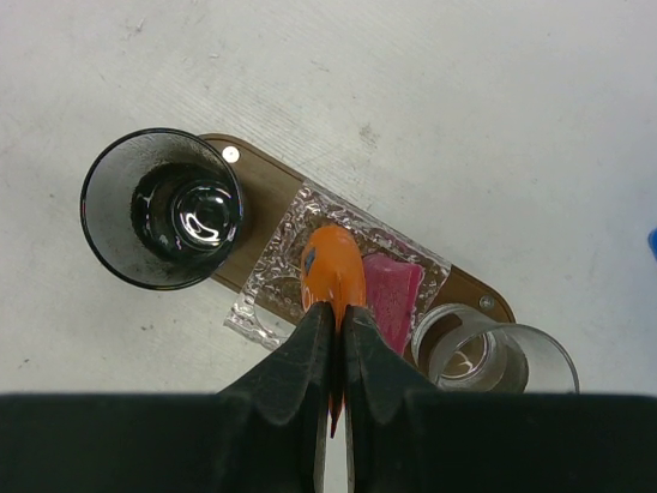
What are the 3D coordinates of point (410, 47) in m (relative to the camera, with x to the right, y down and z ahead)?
(0.065, -0.157, 0.371)

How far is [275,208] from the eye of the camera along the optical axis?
351mm

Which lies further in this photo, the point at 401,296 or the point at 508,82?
the point at 508,82

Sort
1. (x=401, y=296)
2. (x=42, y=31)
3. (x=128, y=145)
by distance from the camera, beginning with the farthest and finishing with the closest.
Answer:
(x=42, y=31)
(x=128, y=145)
(x=401, y=296)

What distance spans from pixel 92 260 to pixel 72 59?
0.510 feet

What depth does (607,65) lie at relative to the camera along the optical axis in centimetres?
37.5

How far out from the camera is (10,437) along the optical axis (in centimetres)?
3.2

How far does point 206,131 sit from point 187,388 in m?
0.207

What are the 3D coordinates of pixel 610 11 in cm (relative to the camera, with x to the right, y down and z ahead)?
(22.8, -19.0, 37.2)

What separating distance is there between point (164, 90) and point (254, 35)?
8.2 cm

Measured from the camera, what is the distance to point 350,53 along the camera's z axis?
14.61 inches

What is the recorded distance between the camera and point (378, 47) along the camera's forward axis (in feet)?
1.217

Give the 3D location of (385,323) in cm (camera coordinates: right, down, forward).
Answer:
(2.8, 3.7, 22.7)

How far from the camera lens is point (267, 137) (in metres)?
0.374

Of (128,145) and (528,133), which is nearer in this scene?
(128,145)

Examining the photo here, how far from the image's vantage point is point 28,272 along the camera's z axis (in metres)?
0.379

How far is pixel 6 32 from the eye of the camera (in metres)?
0.366

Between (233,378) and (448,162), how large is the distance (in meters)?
0.248

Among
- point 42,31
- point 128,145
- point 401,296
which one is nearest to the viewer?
point 401,296

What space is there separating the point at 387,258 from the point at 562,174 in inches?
8.29

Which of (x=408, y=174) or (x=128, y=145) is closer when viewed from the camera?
(x=128, y=145)

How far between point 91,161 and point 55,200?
0.042m

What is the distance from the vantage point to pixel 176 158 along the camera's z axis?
274mm
